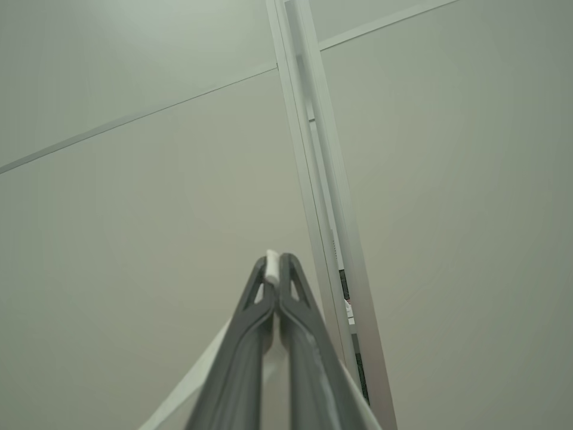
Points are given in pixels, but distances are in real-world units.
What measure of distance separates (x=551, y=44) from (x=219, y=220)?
55.1cm

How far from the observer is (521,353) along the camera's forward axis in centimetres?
39.4

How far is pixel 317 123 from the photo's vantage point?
46.6 centimetres

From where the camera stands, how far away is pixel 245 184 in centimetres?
48.5

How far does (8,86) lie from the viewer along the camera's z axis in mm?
638

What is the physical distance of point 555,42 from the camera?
1.349 ft

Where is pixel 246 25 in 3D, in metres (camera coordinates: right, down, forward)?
(-0.070, -0.329, 0.508)

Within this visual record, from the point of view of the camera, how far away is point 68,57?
0.599m

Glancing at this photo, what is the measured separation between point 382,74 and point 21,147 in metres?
0.746

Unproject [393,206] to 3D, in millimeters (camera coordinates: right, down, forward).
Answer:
(156, -12, 443)

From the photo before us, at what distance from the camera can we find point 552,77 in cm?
40.8

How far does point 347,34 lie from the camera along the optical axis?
47.9cm

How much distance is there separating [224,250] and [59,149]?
42.7 cm

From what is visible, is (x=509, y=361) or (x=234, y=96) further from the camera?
(x=234, y=96)

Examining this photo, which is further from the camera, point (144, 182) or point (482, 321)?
point (144, 182)

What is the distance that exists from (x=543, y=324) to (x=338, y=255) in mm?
277

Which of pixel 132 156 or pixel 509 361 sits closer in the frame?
pixel 509 361

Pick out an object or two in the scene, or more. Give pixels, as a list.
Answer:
- garment (272, 265)
